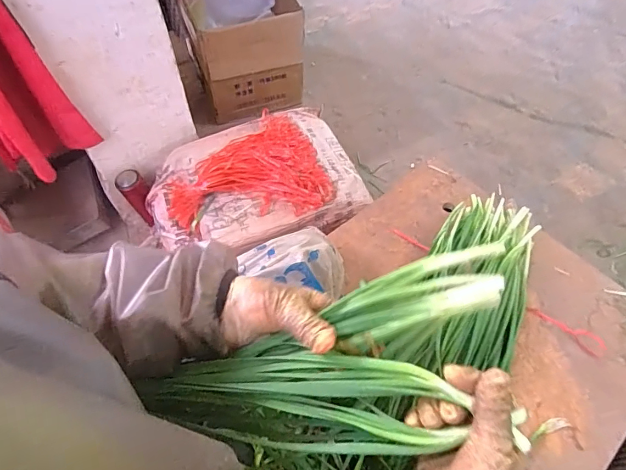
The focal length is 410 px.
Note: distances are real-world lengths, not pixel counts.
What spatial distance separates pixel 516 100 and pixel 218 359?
1517 mm

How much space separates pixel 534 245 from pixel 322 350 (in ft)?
1.907

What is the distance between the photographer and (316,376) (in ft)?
1.068

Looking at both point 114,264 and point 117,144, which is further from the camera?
point 117,144

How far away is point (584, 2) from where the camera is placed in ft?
6.060

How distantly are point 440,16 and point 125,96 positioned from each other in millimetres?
1468

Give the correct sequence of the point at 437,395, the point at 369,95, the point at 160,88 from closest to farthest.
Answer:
the point at 437,395 < the point at 160,88 < the point at 369,95

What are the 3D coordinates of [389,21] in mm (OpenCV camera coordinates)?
(345, -964, 1869)

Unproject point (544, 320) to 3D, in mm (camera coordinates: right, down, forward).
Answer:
(375, 139, 671)

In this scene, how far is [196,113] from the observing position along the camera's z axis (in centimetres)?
143.6

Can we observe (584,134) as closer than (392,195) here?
No

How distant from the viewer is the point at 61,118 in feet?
2.786

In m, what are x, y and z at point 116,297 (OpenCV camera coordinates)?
(-0.151, 0.048, 0.318)

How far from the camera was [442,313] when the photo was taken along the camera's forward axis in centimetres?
31.8

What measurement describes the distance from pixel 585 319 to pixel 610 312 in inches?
2.02

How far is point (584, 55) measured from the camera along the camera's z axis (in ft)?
5.432

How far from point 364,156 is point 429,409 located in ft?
3.609

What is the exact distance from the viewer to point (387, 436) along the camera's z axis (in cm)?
29.9

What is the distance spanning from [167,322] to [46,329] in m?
0.085

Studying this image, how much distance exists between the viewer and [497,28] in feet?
5.727

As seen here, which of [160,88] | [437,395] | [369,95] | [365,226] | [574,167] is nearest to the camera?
[437,395]

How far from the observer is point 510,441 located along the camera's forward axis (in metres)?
0.266

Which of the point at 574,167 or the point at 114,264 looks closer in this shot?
the point at 114,264
